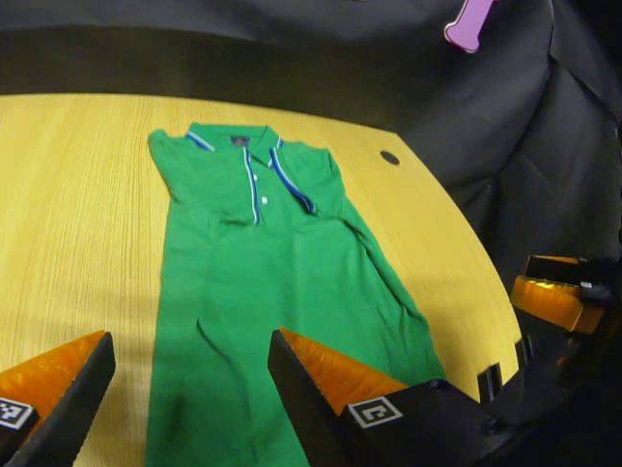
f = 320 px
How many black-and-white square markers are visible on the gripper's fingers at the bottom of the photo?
Two
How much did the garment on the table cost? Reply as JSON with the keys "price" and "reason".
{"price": null, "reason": "The photo can't show what the garment cost."}
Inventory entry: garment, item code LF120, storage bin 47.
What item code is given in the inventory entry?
LF120
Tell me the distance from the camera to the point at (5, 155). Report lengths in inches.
Its depth is about 10.2 inches.
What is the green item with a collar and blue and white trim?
A polo shirt
